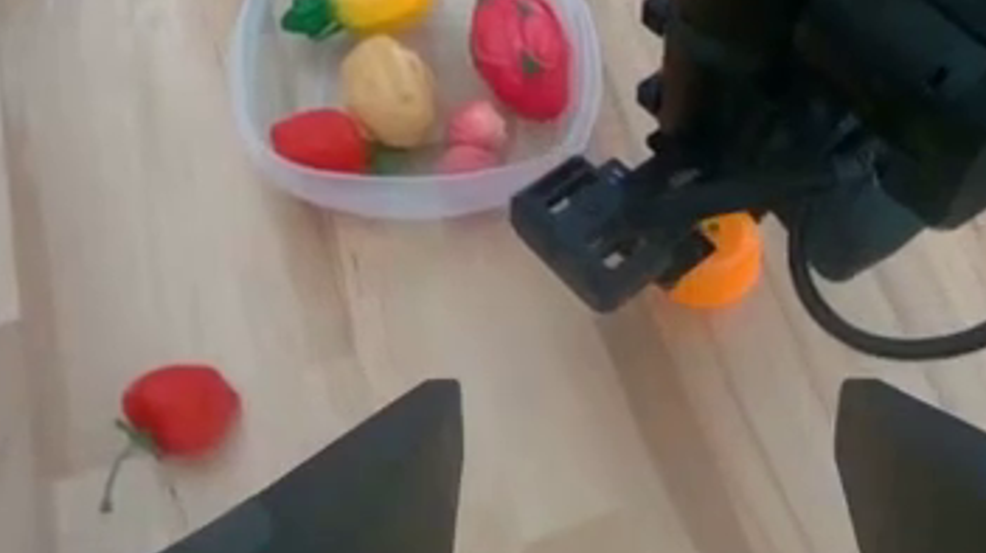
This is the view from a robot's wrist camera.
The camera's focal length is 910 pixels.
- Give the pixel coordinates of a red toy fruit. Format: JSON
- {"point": [181, 408]}
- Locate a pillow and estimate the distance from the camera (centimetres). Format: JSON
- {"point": null, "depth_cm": null}
